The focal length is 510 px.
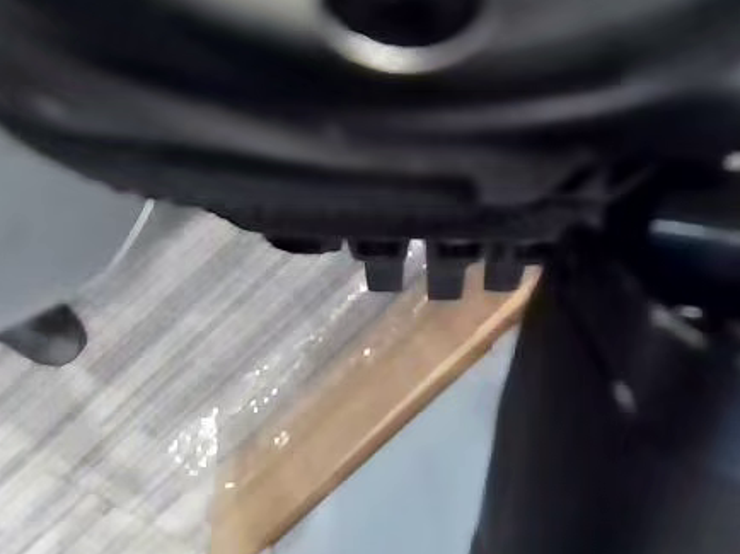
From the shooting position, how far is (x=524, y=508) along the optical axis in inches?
2.52

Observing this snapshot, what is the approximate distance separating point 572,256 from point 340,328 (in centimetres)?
67.0

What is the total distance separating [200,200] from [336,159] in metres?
0.021

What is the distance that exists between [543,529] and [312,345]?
68.6 cm

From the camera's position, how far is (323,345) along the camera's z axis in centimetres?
72.4

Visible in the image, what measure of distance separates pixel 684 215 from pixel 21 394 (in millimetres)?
793

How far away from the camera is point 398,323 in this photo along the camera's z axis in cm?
63.1

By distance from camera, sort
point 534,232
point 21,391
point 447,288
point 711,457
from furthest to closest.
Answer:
point 21,391 > point 447,288 > point 534,232 > point 711,457

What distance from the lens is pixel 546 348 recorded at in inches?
2.47

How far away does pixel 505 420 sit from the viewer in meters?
0.073

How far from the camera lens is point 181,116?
51mm

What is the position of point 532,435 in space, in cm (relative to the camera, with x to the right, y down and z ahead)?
(2.1, 2.1, 6.4)

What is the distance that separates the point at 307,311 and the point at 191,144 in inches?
26.46

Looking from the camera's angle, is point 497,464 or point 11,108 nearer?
point 11,108

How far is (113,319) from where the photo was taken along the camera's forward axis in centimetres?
66.5

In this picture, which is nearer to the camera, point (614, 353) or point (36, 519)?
point (614, 353)

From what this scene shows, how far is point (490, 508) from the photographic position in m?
0.076

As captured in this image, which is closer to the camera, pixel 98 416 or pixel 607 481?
pixel 607 481

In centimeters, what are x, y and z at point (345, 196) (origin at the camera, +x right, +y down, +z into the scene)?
(-0.3, -0.9, 6.0)

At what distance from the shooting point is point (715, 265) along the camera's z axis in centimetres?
4.8

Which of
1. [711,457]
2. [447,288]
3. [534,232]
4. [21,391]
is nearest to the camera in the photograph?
[711,457]

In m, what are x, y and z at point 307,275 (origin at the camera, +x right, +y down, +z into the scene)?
(-0.081, -0.001, 0.698)
